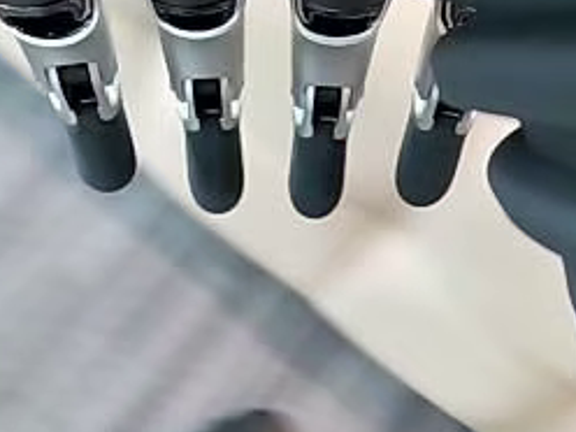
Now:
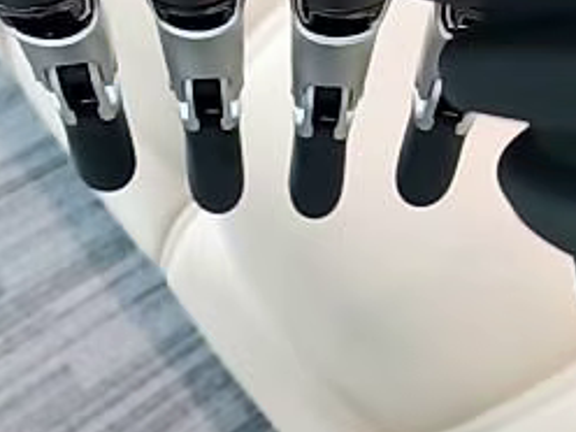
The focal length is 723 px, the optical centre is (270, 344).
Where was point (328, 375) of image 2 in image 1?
hidden
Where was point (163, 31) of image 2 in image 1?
on the gripper
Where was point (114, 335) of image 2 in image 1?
[101, 234]
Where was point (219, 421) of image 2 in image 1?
[216, 292]
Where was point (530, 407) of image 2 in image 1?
hidden
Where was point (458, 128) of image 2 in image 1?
on the gripper
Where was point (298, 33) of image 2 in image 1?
on the gripper
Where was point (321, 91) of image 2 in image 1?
on the gripper
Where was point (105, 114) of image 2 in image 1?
on the gripper
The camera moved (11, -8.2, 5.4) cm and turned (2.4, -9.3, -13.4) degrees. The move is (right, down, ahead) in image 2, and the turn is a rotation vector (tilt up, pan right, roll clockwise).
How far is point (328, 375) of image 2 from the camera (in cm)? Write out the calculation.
Same point in image 1: hidden, so can't triangulate
Depth by eye ≈ 40.2 cm
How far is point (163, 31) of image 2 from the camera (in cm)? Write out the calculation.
Same point in image 1: it moves with the camera, so can't triangulate
Depth by eye ≈ 14.1 cm
